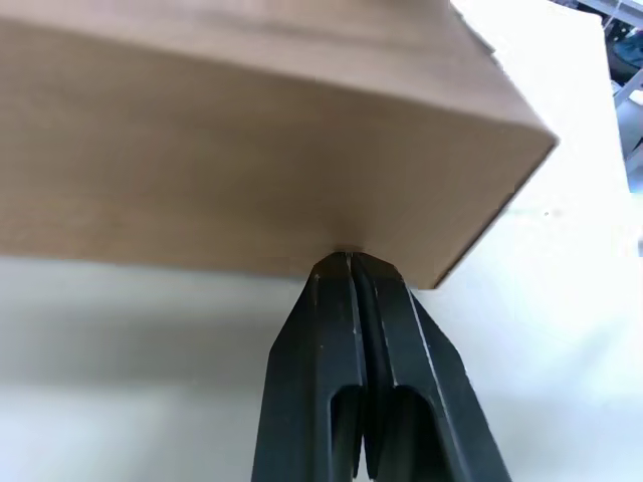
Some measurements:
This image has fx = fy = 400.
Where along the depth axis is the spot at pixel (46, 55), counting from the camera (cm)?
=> 6.4 cm.
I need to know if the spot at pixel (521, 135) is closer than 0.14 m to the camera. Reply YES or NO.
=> YES.
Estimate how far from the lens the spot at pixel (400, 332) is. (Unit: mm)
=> 63 mm.
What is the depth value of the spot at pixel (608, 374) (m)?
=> 0.119 m.
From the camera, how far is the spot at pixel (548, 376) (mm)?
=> 113 mm.
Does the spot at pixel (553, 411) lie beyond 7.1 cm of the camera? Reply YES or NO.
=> YES.
